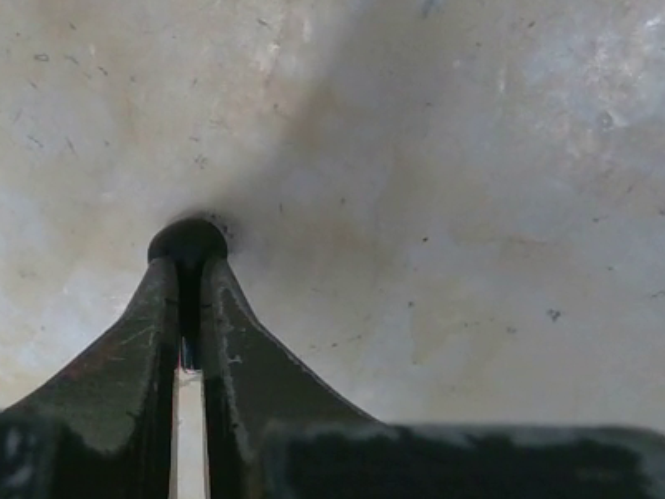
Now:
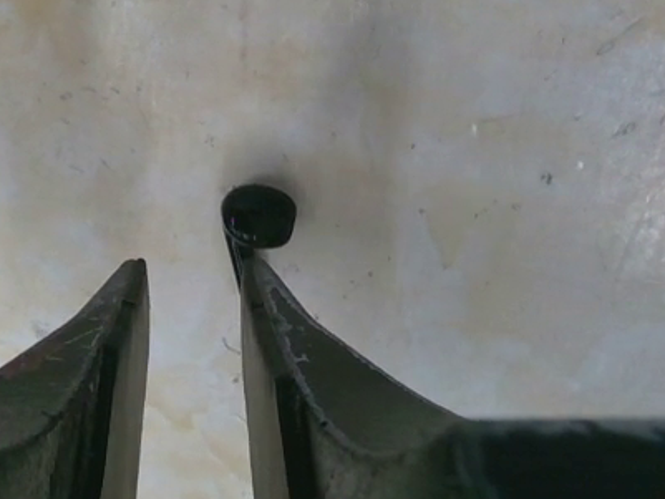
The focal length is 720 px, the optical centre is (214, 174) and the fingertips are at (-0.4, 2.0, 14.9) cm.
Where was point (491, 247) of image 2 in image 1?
[470, 359]
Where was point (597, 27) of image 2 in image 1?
out of view
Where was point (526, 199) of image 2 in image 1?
[524, 327]
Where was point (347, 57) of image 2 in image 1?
[389, 127]
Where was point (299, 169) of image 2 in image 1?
[292, 223]
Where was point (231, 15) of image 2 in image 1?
[267, 35]
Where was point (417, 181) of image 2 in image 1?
[416, 274]
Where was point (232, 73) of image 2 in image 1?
[249, 99]
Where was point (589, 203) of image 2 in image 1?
[588, 350]
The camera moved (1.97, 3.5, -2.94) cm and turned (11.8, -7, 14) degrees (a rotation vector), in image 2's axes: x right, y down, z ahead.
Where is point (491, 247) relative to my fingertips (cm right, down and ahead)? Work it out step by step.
Same point in image 1: (470, 359)
Lens distortion: small
With the camera's turn undone = (470, 359) rotated by (-11.8, 7, -14) degrees = (659, 453)
Shift in y = 453 - 247 = 206 px
Pixels from centre = 453 - 174 = 279 px
Depth = (focal length × move down - pixels from centre × move ahead) / shift = (720 × 3.5 - 279 × (-2.94)) / 206 = (2520 - (-820.26)) / 206 = 3340.26 / 206 = 16.2 cm
Right of the camera = (x - centre x) × depth / focal length = (491 - 214) × 16.2 / 720 = 6.2 cm
Down from the camera = (y - centre y) × depth / focal length = (247 - 174) × 16.2 / 720 = 1.6 cm
From the fingertips = (right, down, depth) - fingertips = (6.2, 1.6, 16.2) - (-0.4, 2.0, 14.9) = (6.6, -0.4, 1.3) cm
Would closing now pinch that exact spot? no
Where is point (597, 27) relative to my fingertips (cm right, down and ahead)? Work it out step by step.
Same point in image 1: out of view, so can't triangulate
Depth by eye ≈ 14.4 cm
Right of the camera = (x - centre x) × depth / focal length = (597 - 214) × 14.4 / 720 = 7.7 cm
Down from the camera = (y - centre y) × depth / focal length = (27 - 174) × 14.4 / 720 = -2.9 cm
From the fingertips = (right, down, depth) - fingertips = (7.7, -2.9, 14.4) - (-0.4, 2.0, 14.9) = (8.1, -4.9, -0.5) cm
Would closing now pinch that exact spot? no
